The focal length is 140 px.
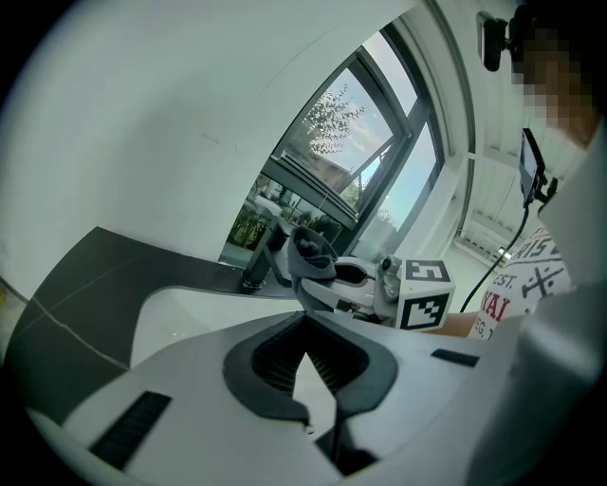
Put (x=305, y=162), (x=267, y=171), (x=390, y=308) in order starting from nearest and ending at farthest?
(x=390, y=308) → (x=267, y=171) → (x=305, y=162)

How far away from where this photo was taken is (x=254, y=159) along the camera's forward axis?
295 millimetres

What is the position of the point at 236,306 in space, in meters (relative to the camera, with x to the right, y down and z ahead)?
(-0.148, 0.141, 0.286)

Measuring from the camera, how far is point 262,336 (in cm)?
6.9

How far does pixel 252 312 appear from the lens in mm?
300

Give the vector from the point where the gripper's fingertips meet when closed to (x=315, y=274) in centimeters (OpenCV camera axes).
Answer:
(0.7, -1.1, 7.3)

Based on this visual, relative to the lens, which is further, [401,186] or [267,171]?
[401,186]

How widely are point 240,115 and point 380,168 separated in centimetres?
102.0

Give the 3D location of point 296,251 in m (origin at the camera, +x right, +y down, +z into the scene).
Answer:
(-0.009, 0.011, 0.175)

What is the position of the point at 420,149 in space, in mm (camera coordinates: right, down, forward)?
(1154, -918, 1029)

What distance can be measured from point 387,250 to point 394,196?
0.700 meters

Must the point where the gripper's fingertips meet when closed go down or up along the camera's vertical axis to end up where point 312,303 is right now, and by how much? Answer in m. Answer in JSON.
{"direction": "down", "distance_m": 0.036}

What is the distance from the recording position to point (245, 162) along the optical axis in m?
0.289

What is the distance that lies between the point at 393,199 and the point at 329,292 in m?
1.389

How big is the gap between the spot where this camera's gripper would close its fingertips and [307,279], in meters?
0.080

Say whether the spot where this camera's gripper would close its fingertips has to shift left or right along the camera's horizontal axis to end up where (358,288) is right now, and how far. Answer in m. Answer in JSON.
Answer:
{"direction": "right", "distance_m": 0.064}

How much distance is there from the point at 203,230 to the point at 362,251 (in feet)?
4.652

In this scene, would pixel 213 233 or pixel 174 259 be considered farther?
pixel 213 233

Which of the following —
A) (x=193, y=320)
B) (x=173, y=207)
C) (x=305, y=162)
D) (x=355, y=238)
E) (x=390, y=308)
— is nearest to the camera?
(x=390, y=308)

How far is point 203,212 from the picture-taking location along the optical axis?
29.3 centimetres

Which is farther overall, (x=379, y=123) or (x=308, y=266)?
(x=379, y=123)

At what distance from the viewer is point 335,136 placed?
0.680m

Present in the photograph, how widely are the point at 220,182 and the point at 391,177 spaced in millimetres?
1062

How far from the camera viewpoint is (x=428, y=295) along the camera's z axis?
0.116m

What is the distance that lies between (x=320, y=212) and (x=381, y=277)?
808 millimetres

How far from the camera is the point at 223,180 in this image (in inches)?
11.21

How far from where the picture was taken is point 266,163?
1.775 feet
